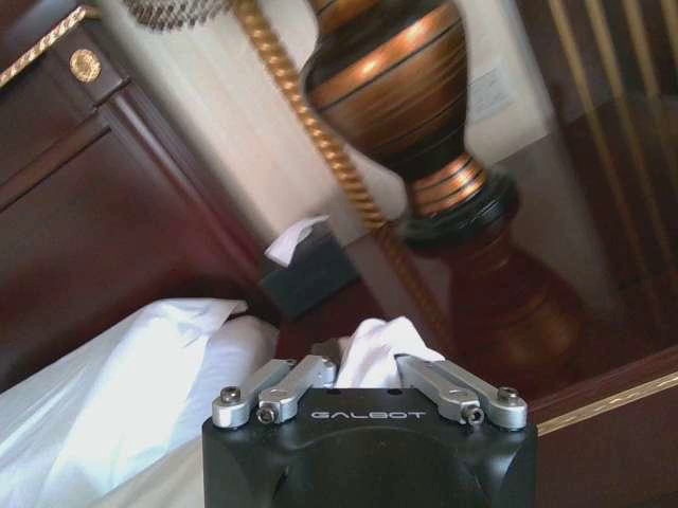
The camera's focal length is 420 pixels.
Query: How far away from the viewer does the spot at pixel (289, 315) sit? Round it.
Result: Approximately 67 cm.
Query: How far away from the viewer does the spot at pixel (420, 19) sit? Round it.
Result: Approximately 44 cm.
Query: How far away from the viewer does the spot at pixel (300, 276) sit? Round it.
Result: Approximately 65 cm.
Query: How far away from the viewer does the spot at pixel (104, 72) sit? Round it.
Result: Approximately 66 cm.
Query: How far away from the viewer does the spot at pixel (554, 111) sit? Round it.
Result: Approximately 78 cm.
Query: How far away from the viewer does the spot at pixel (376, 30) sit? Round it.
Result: Approximately 46 cm.
